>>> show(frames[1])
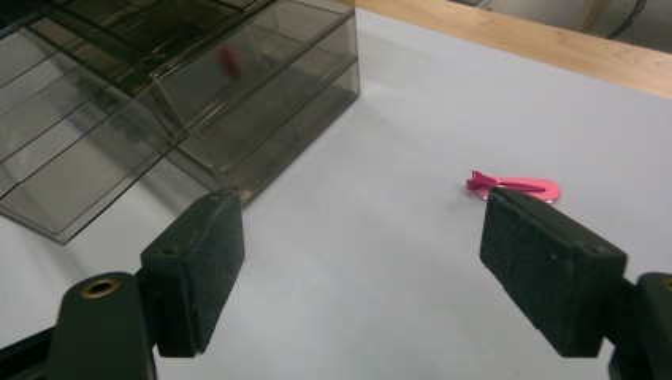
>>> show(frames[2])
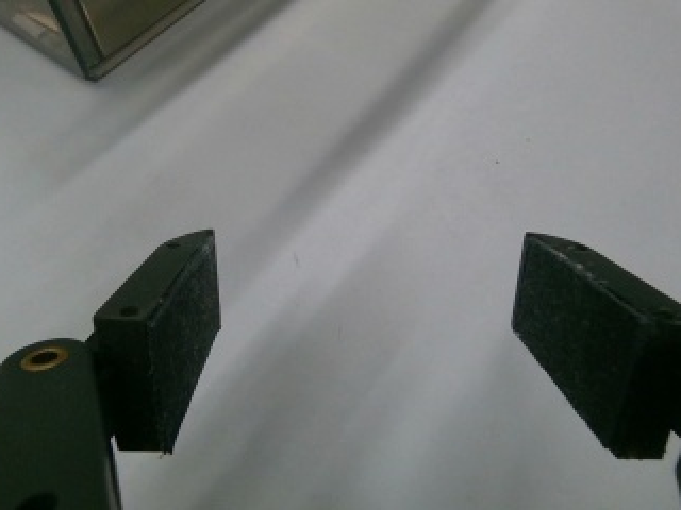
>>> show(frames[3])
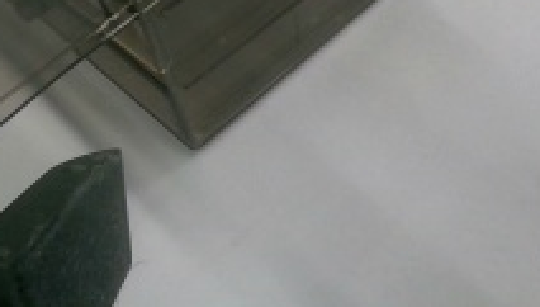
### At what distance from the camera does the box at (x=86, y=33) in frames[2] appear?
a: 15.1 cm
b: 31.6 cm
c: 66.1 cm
a

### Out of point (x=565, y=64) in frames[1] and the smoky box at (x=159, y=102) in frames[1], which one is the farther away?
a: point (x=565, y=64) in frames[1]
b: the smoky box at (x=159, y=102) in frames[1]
a

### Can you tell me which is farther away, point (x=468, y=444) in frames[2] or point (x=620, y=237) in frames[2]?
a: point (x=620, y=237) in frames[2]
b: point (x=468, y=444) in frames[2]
a

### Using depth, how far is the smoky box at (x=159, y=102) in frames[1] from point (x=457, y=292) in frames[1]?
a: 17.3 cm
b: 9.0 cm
a

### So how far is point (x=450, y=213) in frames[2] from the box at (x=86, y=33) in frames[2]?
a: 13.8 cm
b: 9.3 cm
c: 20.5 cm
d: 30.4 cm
a

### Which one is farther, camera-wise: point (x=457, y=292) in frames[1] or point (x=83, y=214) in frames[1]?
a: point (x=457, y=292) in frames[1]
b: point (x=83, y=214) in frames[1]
a

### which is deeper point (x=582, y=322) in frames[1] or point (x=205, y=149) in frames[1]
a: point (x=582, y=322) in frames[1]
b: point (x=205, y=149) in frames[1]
b

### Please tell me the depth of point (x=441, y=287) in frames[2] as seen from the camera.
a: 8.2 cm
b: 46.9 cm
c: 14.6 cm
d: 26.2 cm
c

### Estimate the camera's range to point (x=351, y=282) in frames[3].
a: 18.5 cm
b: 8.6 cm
a

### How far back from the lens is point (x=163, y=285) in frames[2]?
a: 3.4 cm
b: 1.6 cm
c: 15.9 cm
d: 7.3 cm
d

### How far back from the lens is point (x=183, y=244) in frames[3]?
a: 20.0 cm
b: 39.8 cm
a

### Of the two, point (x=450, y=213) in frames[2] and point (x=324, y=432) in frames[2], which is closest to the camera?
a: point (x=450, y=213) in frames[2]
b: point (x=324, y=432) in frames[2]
b

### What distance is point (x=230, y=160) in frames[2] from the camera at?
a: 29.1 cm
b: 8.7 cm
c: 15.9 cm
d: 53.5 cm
c

